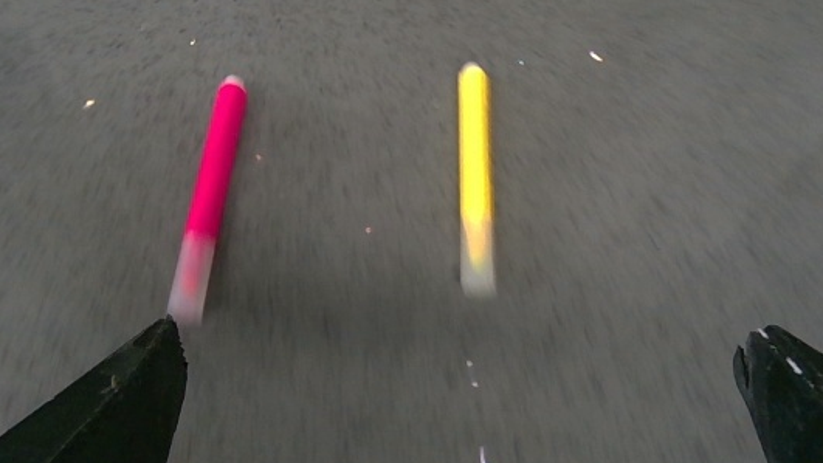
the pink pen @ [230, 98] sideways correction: Left: 10 centimeters
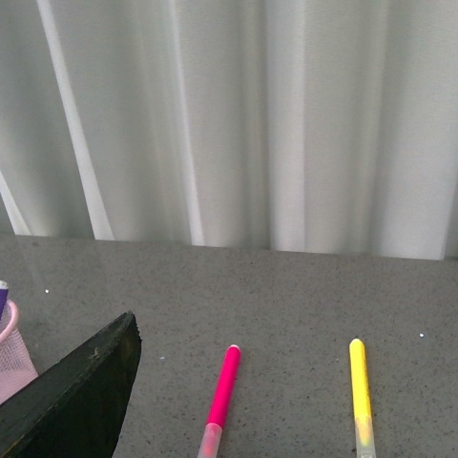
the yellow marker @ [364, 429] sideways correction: Right: 8 centimeters
